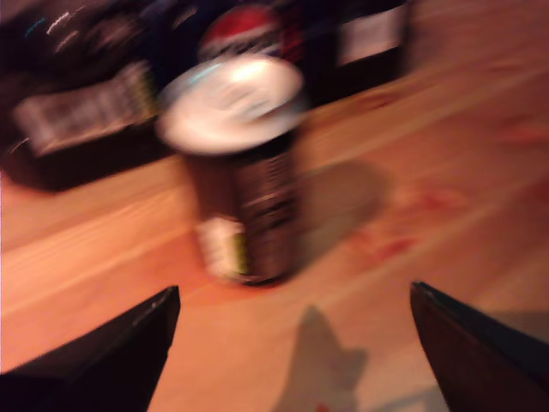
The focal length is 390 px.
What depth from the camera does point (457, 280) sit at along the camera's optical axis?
23.3cm

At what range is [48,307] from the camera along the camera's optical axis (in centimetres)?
22.4

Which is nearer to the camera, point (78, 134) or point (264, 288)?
point (264, 288)

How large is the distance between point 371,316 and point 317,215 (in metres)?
0.083

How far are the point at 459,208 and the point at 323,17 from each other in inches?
7.40

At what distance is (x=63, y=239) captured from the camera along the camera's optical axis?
0.262 m

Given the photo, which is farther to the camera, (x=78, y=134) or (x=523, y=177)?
(x=523, y=177)

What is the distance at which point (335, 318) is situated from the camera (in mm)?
216

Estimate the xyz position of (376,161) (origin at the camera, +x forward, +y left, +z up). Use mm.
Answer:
(316, -78, 40)

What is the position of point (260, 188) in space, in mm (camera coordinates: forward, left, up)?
(173, 9, 10)

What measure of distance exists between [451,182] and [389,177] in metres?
0.045

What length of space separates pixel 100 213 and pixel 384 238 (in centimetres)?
19.9

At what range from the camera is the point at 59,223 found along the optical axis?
27.2 centimetres

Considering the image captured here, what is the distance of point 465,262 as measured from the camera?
0.242 metres

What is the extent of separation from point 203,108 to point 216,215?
0.051 metres

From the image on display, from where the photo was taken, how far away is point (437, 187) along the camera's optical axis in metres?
0.292

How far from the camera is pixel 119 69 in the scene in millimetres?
264

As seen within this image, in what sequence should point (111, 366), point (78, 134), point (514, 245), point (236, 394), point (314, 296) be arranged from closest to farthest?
point (111, 366) → point (236, 394) → point (314, 296) → point (514, 245) → point (78, 134)

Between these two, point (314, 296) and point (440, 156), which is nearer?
point (314, 296)

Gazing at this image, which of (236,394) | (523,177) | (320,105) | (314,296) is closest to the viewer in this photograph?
(236,394)

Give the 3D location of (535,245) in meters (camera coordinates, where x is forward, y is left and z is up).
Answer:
(0.250, -0.164, -0.022)

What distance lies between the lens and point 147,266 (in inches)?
9.62

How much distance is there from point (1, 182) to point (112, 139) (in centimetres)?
10.0
